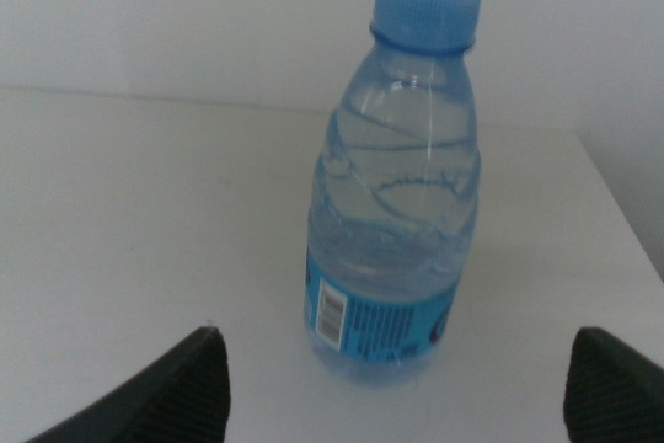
How close are the fingertips to the bottle, distance-wise? Give it in centimeters. Digits only.
7.1
